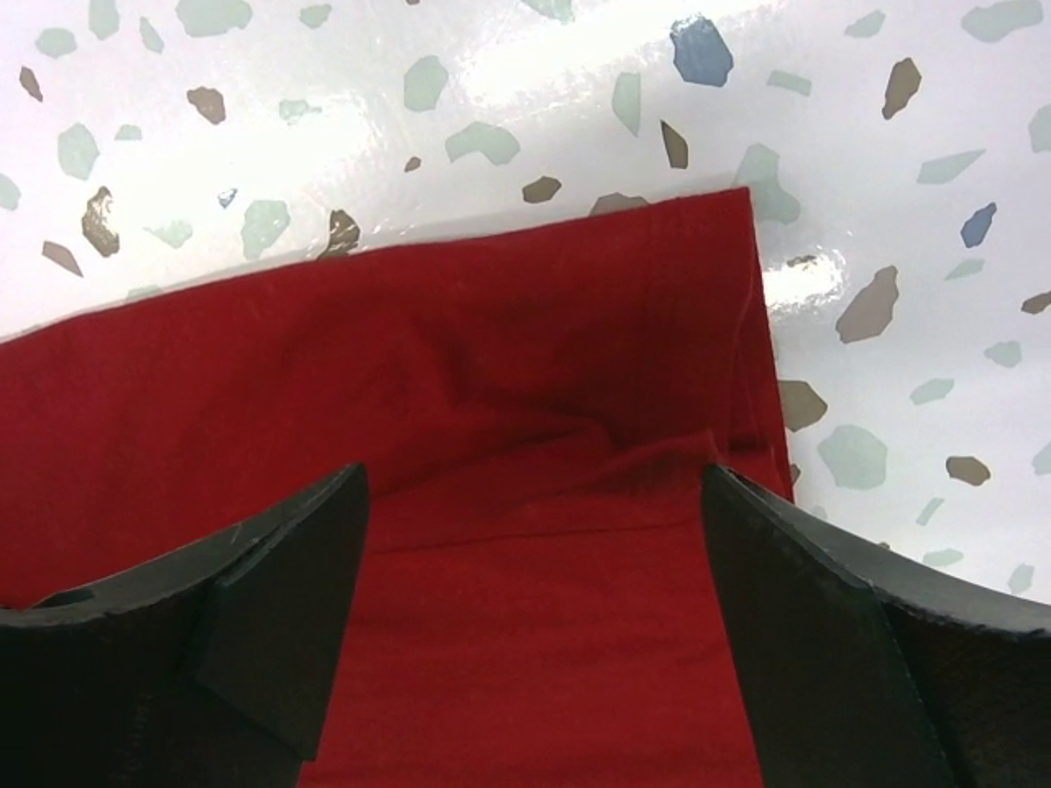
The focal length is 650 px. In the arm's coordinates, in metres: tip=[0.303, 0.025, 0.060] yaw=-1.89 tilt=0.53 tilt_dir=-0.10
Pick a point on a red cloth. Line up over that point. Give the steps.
Red cloth: at (537, 386)
Spot straight below the gripper: (553, 411)
Error right in the picture ≈ -0.005 m
Error up in the picture ≈ 0.008 m
Picture right, in the arm's axes = (cos(yaw), sin(yaw)) = (cos(-1.89), sin(-1.89)) = (-0.314, -0.949)
Picture up, in the arm's axes = (-sin(yaw), cos(yaw)) = (0.949, -0.314)
Move = error right · picture right + error up · picture up = -0.005 · (-0.314, -0.949) + 0.008 · (0.949, -0.314) = (0.009, 0.002) m
Target = tip + move = (0.303, 0.025) + (0.009, 0.002) = (0.312, 0.027) m
Length of the move = √(0.009² + 0.002²) = 0.009 m
Lined up already (within 0.02 m)? 0.009 < 0.02, so yes
